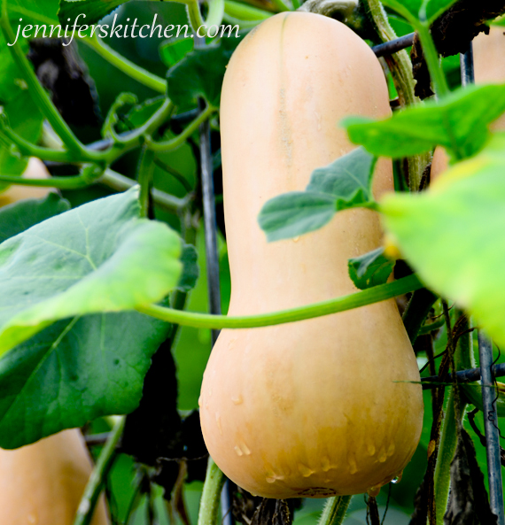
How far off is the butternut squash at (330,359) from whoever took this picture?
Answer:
0.415 metres
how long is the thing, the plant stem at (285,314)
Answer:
0.124 metres
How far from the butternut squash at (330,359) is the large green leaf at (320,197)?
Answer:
0.104 metres
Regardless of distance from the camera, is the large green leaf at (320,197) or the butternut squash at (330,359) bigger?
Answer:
the butternut squash
